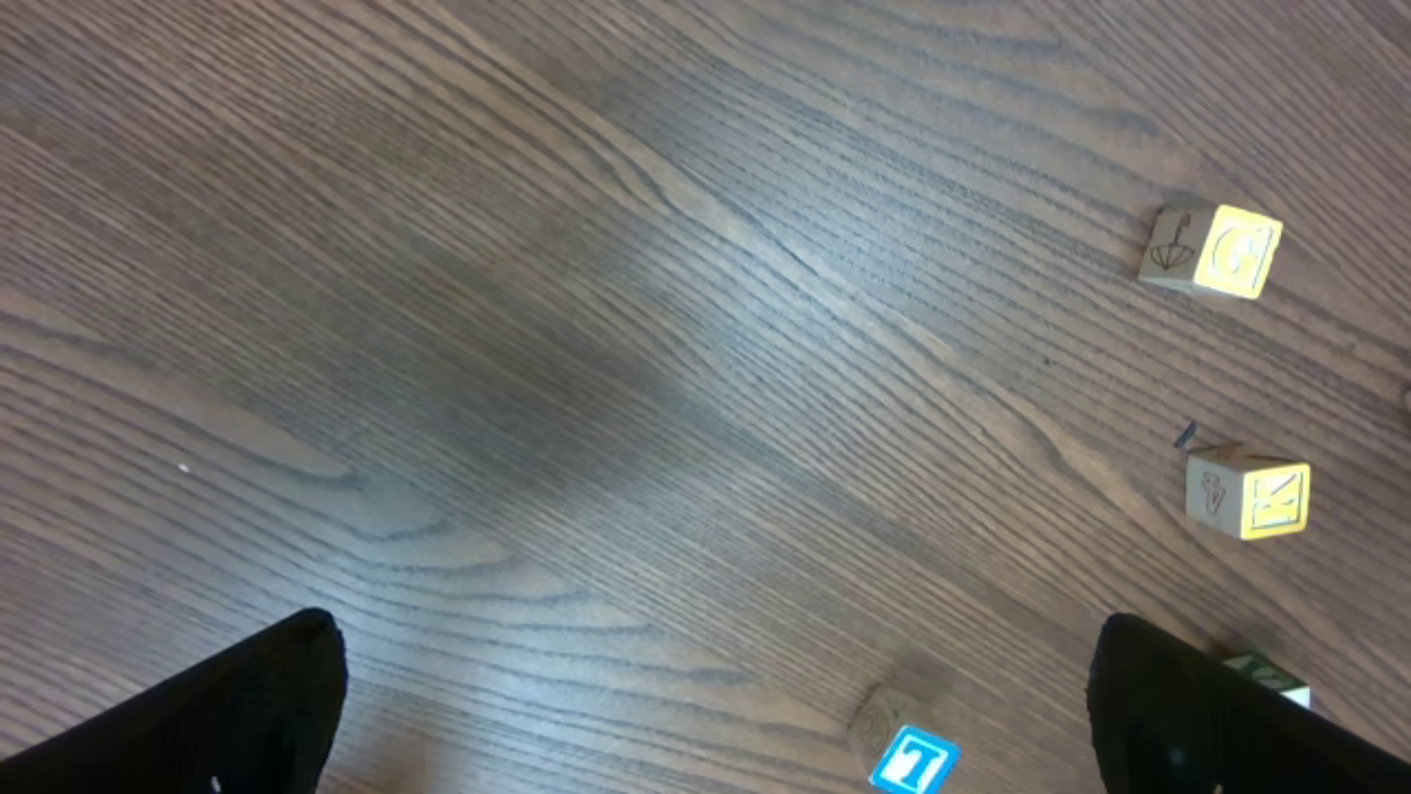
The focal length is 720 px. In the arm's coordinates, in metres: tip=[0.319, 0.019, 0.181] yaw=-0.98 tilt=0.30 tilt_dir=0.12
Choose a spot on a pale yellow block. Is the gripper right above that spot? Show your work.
Pale yellow block: at (1246, 488)
Where the gripper would land: (639, 394)
Gap right in the image ≈ 0.245 m
Gap up in the image ≈ -0.038 m
Image right, in the arm's axes = (cos(yaw), sin(yaw)) = (cos(-0.98), sin(-0.98)) = (0.557, -0.830)
Image up, in the arm's axes = (-sin(yaw), cos(yaw)) = (0.830, 0.557)
Move = gap right × image right + gap up × image up = 0.245 × (0.557, -0.830) + (-0.038) × (0.830, 0.557) = (0.105, -0.225) m
Target = tip + move = (0.319, 0.019) + (0.105, -0.225) = (0.424, -0.206) m
Length of the move = √(0.105² + (-0.225)²) = 0.248 m
Lined up (within 0.02 m)? 0.248 ≥ 0.02, so no
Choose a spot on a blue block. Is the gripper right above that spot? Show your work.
Blue block: at (918, 759)
Where the gripper would land: (639, 394)
Gap right in the image ≈ 0.112 m
Gap up in the image ≈ -0.151 m
Image right, in the arm's axes = (cos(yaw), sin(yaw)) = (cos(-0.98), sin(-0.98)) = (0.557, -0.830)
Image up, in the arm's axes = (-sin(yaw), cos(yaw)) = (0.830, 0.557)
Move = gap right × image right + gap up × image up = 0.112 × (0.557, -0.830) + (-0.151) × (0.830, 0.557) = (-0.063, -0.177) m
Target = tip + move = (0.319, 0.019) + (-0.063, -0.177) = (0.256, -0.158) m
Length of the move = √((-0.063)² + (-0.177)²) = 0.188 m
Lined up (within 0.02 m)? 0.188 ≥ 0.02, so no
